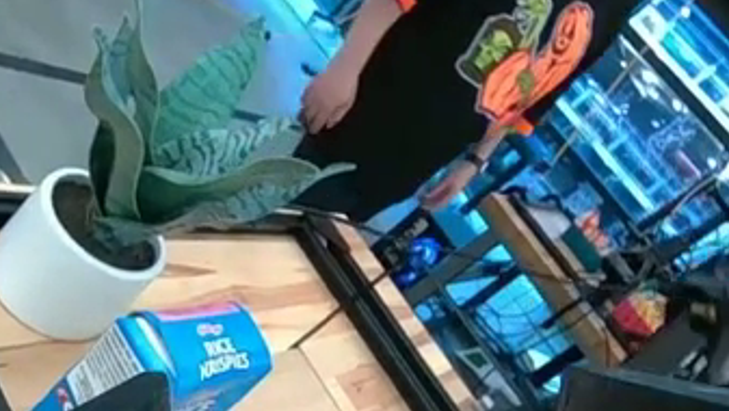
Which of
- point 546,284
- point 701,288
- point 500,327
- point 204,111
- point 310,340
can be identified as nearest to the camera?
point 204,111

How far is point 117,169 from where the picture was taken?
0.407m

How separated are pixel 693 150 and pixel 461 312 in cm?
182.6

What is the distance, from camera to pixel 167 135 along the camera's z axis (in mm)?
451

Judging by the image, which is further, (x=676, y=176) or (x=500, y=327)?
(x=676, y=176)

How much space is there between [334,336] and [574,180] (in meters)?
3.756

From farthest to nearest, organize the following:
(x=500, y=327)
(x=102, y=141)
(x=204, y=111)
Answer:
1. (x=500, y=327)
2. (x=204, y=111)
3. (x=102, y=141)

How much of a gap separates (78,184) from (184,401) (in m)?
0.242

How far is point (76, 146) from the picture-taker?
227.3 centimetres

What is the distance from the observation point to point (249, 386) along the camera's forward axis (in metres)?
0.317

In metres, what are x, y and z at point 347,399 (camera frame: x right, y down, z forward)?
(-0.018, 0.194, 0.689)

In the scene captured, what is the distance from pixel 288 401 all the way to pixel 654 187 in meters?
3.993

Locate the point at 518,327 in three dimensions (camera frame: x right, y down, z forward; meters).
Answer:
(0.660, 0.536, 3.085)

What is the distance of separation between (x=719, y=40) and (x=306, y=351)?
13.340 ft

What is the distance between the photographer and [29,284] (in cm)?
43.1

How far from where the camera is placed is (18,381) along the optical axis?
40.6 centimetres

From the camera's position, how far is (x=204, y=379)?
273 millimetres

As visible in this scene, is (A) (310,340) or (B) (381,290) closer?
(A) (310,340)

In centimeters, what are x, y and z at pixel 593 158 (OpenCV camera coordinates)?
(131.7, -25.8, 425.9)

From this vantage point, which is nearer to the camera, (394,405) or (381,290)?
(394,405)

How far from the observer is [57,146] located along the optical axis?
2186 millimetres

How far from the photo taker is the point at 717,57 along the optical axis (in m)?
4.097
